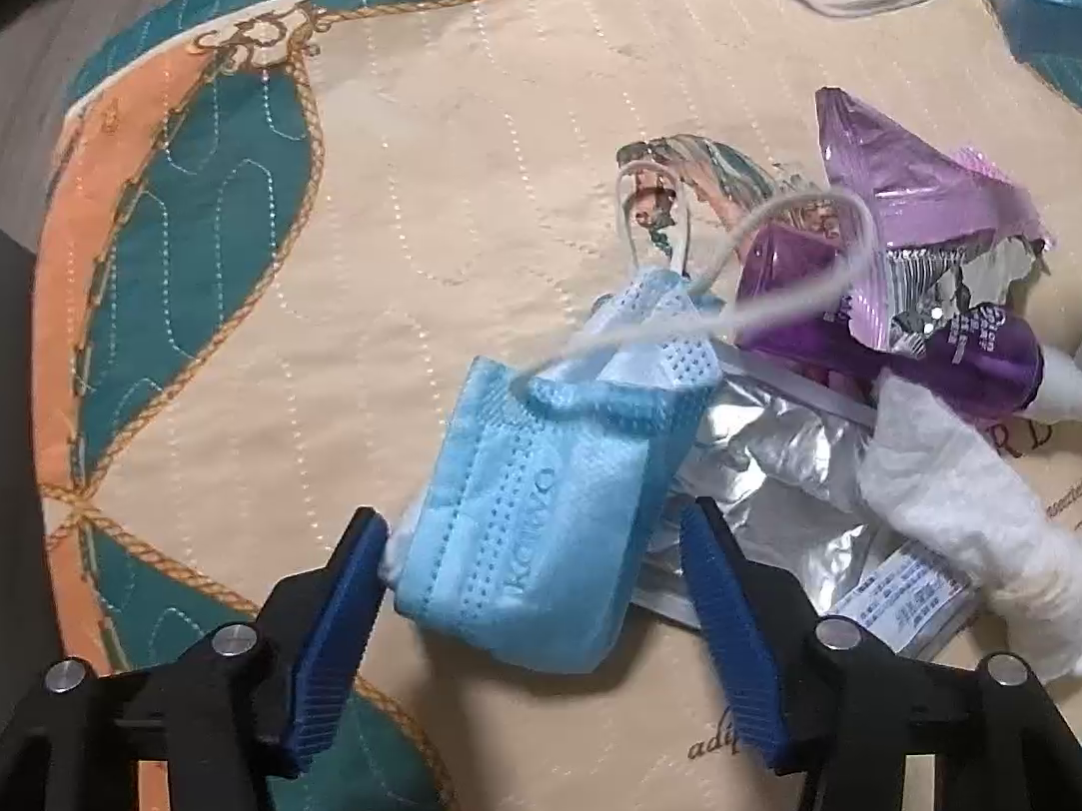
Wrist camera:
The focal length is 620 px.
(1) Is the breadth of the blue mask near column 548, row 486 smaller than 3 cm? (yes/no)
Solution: No
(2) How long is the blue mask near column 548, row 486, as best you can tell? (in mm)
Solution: 62 mm
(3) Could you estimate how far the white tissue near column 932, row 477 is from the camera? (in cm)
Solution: 12.1 cm
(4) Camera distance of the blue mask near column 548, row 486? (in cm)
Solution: 11.0 cm
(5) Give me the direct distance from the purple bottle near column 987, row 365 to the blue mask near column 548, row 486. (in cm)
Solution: 11.4 cm
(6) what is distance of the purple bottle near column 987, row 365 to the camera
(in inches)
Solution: 4.9 in
